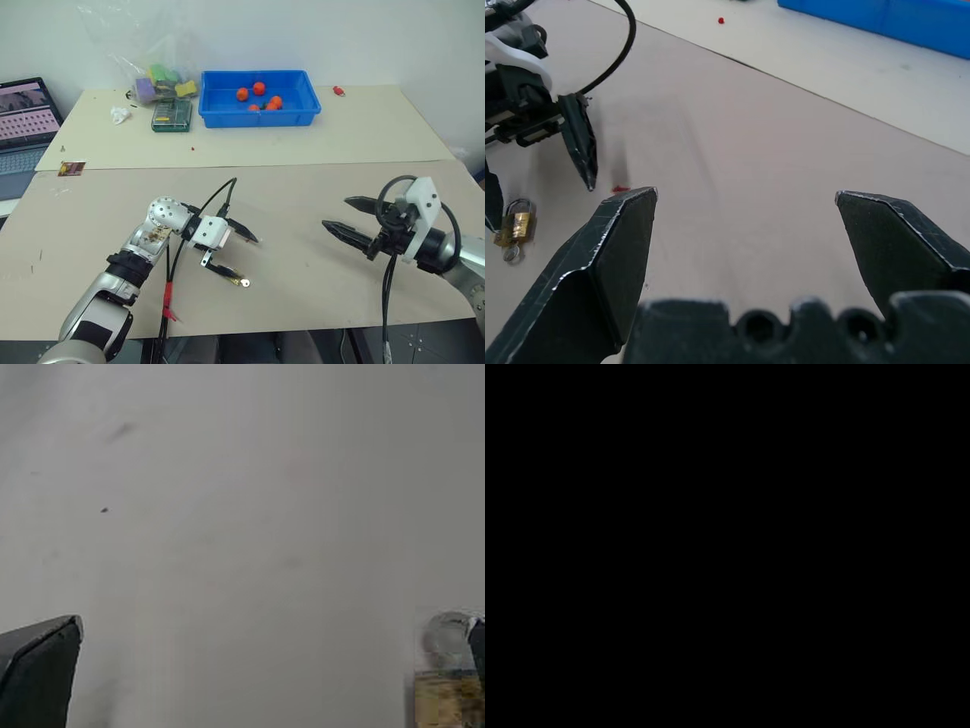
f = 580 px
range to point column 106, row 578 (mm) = 147
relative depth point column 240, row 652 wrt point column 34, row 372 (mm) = -94
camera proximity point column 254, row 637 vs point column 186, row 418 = point column 254, row 637
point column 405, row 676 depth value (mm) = 116
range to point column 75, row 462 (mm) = 180
